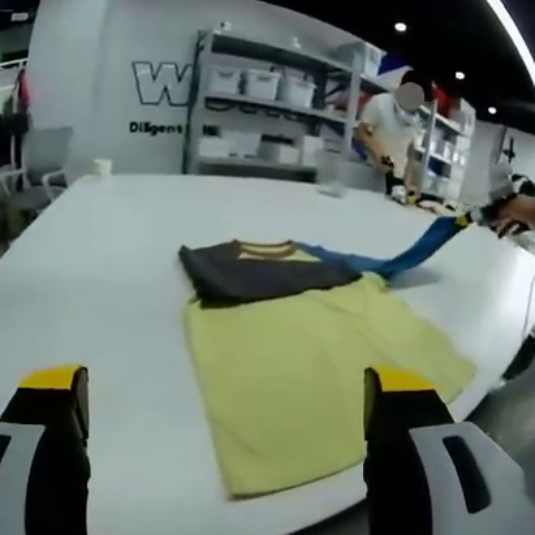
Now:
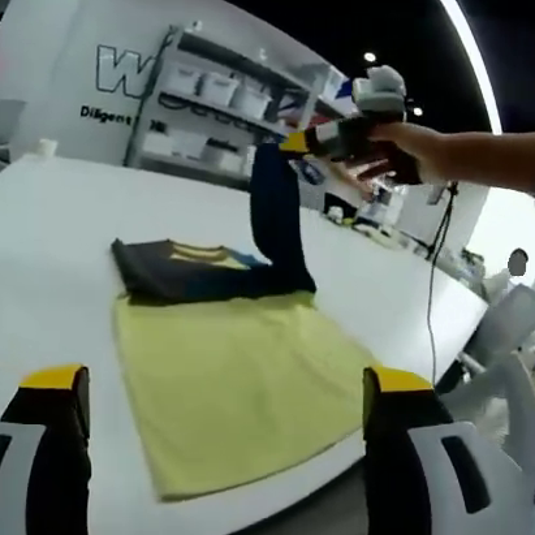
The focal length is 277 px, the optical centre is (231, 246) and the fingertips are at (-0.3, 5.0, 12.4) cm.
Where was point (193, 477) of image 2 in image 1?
[264, 474]
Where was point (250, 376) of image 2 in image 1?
[324, 369]
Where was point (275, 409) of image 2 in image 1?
[349, 400]
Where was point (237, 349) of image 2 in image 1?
[311, 342]
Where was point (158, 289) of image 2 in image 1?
[228, 290]
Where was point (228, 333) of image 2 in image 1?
[301, 327]
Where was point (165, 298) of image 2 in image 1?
[237, 298]
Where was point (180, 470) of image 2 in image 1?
[251, 468]
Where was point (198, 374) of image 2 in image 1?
[272, 370]
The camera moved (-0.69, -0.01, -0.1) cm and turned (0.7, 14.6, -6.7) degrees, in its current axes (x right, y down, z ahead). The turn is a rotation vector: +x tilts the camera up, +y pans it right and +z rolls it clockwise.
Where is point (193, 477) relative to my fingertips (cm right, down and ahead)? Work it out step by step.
Match in image 1: (264, 474)
Lens distortion: too large to triangulate
Depth ≈ 15.4 cm
Right of the camera ≈ -2.9 cm
Down from the camera ≈ 17.6 cm
Offset = (right, down, depth) − fingertips = (-2.9, 17.6, 15.4) − (-0.3, 5.0, 12.4) = (-2.6, 12.6, 3.0) cm
Would closing now pinch that exact spot? no
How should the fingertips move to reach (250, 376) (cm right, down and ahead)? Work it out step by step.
Match in image 1: (324, 369)
Lens distortion: too large to triangulate
Depth ≈ 28.1 cm
Right of the camera ≈ 2.1 cm
Down from the camera ≈ 14.4 cm
Offset = (right, down, depth) − fingertips = (2.1, 14.4, 28.1) − (-0.3, 5.0, 12.4) = (2.4, 9.4, 15.7) cm
Would closing now pinch that exact spot? no
